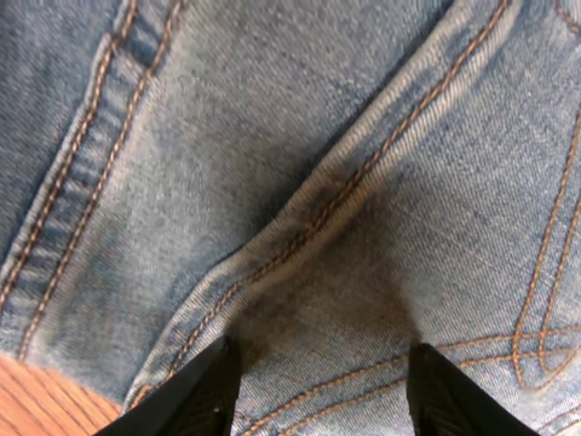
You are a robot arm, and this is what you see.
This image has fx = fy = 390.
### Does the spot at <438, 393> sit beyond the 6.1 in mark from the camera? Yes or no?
No.

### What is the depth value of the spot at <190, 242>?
4.2 in.

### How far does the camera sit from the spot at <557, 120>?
3.4 in.

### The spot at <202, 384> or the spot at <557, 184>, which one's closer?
The spot at <202, 384>.

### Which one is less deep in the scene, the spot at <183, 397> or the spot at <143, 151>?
The spot at <183, 397>.

